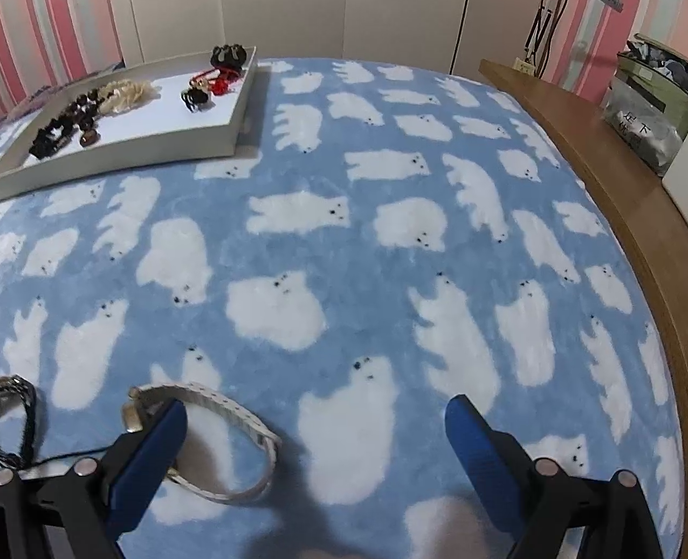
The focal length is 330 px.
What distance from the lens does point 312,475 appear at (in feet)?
0.472

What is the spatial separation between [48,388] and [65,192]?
0.674 feet

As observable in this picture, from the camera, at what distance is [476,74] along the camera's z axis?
3.382ft

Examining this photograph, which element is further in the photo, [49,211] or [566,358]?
[49,211]

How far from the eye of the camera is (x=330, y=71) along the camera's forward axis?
39.3cm

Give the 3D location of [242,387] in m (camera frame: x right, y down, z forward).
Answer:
(-0.053, 0.058, 0.164)

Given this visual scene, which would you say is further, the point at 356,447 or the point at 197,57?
the point at 197,57

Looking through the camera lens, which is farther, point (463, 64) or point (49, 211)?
point (463, 64)

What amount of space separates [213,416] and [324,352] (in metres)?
0.071

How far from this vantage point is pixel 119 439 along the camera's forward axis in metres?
0.070

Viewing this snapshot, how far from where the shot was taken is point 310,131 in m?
0.301

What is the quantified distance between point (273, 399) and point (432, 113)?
1.130 ft

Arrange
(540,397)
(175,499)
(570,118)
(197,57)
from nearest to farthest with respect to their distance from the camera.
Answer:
(175,499)
(540,397)
(197,57)
(570,118)

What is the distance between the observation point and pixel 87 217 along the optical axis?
0.220 meters

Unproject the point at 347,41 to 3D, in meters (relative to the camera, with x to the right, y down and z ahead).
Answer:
(0.032, -0.830, 0.940)

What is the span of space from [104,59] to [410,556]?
219.0cm

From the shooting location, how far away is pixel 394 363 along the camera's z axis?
0.182 m

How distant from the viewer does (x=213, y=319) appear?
18.4cm

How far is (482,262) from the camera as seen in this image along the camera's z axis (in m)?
0.231

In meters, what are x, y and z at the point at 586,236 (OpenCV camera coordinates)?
(0.248, -0.048, 0.270)

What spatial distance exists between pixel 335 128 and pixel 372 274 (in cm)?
17.6

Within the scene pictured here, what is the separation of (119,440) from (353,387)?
0.124 meters

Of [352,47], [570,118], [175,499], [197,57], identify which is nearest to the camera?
[175,499]
